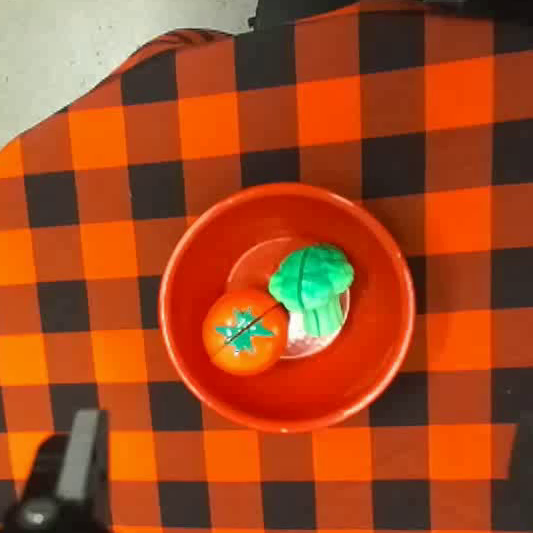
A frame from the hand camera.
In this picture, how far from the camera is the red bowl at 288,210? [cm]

Roughly 50.8 cm

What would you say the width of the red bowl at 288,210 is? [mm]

Roughly 173 mm

